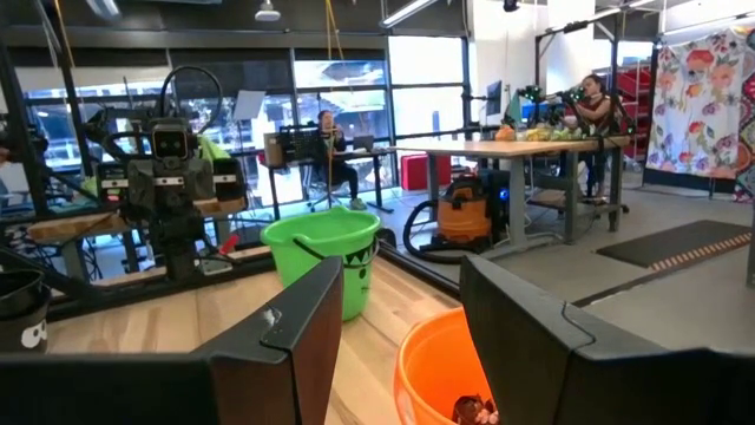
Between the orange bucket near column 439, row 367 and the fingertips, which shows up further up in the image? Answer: the fingertips
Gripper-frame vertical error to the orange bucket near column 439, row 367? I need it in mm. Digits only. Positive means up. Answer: -159
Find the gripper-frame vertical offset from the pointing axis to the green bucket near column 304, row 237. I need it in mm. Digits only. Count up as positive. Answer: -138
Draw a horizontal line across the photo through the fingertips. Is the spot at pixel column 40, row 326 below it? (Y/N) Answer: Y
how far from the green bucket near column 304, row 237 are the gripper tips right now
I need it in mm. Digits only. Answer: 367
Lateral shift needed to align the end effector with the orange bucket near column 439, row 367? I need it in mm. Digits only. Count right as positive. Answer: +37
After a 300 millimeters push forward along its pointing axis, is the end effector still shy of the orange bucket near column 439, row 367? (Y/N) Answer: N
